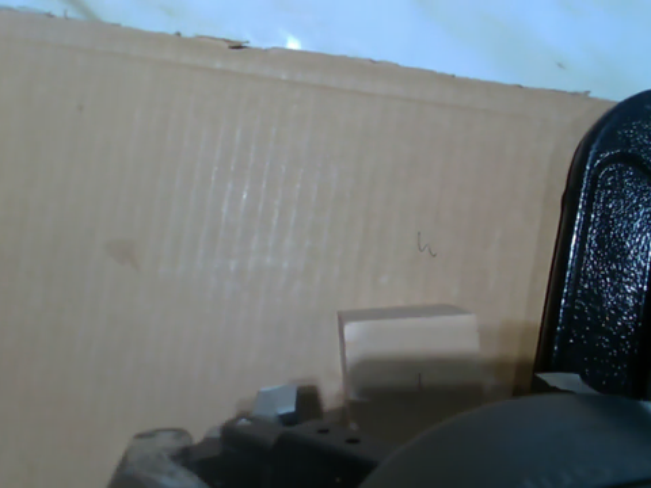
1. From the viewpoint of this shot, is pixel (341, 387) under 100 mm away?
1. No
2. Yes
1
2. From the viewpoint of this shot, is pixel (42, 355) under 200 mm away?
1. Yes
2. No
2
3. From the viewpoint of this shot, is pixel (42, 54) under 500 mm away?
1. No
2. Yes
2
4. From the viewpoint of this shot, is pixel (121, 297) under 700 mm away?
1. Yes
2. No
1
